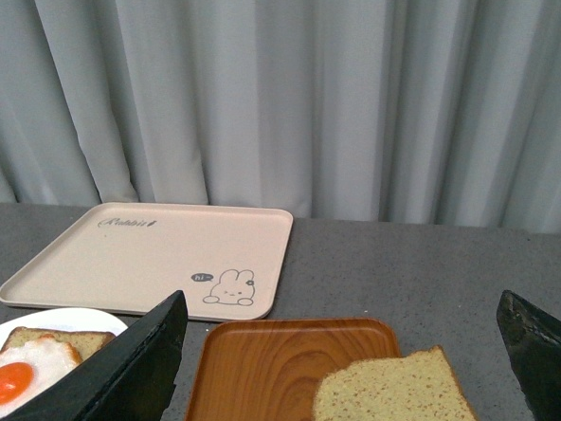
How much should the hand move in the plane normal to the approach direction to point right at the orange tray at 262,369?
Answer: You'd move 55 millimetres left and 288 millimetres down.
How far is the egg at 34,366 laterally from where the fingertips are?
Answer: Probably 265 millimetres left.
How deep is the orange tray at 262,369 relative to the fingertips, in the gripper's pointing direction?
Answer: About 200 millimetres, forward only.
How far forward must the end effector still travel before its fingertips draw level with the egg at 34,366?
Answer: About 160 millimetres, forward only.
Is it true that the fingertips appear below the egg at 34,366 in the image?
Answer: No.
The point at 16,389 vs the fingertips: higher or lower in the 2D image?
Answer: In the 2D image, the point at 16,389 appears lower than the fingertips.
